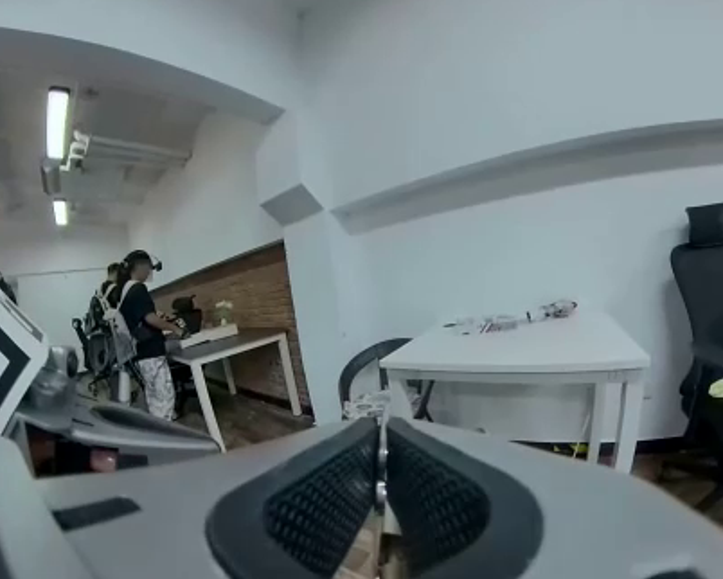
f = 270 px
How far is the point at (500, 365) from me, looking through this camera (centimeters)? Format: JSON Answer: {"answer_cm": 69}
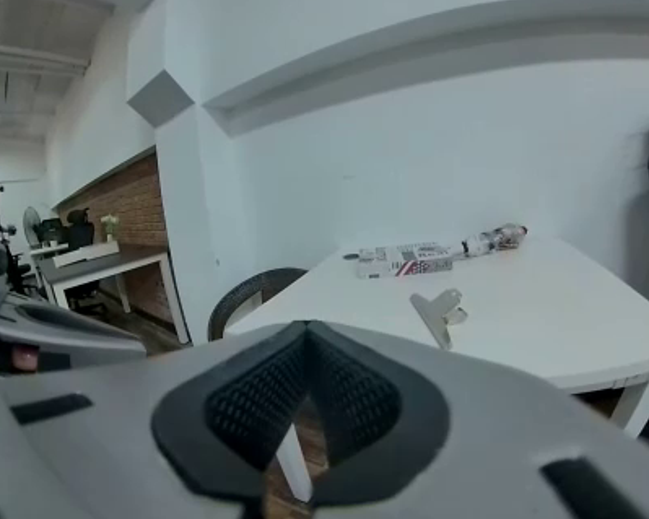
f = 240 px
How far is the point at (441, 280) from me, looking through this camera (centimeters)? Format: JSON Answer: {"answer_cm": 59}
